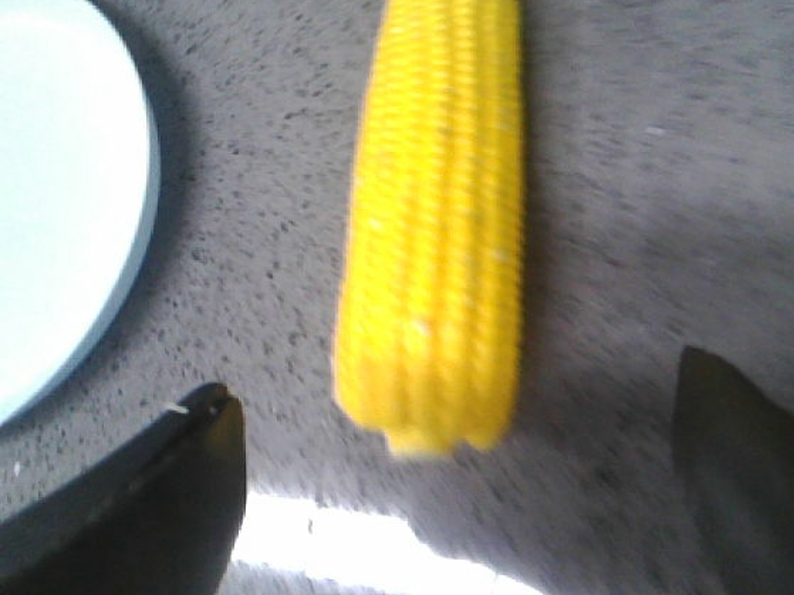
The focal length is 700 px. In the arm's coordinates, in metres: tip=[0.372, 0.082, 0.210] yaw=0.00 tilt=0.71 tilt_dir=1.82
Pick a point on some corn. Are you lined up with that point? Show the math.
Corn: at (428, 333)
Spot straight below the gripper: (532, 447)
Error right in the image ≈ -0.019 m
Error up in the image ≈ 0.026 m
Image right, in the arm's axes = (cos(yaw), sin(yaw)) = (cos(0.00), sin(0.00)) = (1.000, 0.000)
Image up, in the arm's axes = (-sin(yaw), cos(yaw)) = (0.000, 1.000)
Move = error right · image right + error up · image up = -0.019 · (1.000, 0.000) + 0.026 · (0.000, 1.000) = (-0.019, 0.026) m
Goal = tip + move = (0.372, 0.082) + (-0.019, 0.026) = (0.353, 0.108) m
Distance to move = √((-0.019)² + 0.026²) = 0.032 m
Lined up (within 0.02 m)? 0.032 ≥ 0.02, so no
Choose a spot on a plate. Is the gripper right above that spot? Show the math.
Plate: at (77, 127)
Spot straight below the gripper: (532, 447)
Error right in the image ≈ -0.160 m
Error up in the image ≈ 0.116 m
Image right, in the arm's axes = (cos(yaw), sin(yaw)) = (cos(0.00), sin(0.00)) = (1.000, 0.000)
Image up, in the arm's axes = (-sin(yaw), cos(yaw)) = (0.000, 1.000)
Move = error right · image right + error up · image up = -0.160 · (1.000, 0.000) + 0.116 · (0.000, 1.000) = (-0.160, 0.116) m
Goal = tip + move = (0.372, 0.082) + (-0.160, 0.116) = (0.212, 0.198) m
Distance to move = √((-0.160)² + 0.116²) = 0.198 m
Lined up (within 0.02 m)? 0.198 ≥ 0.02, so no
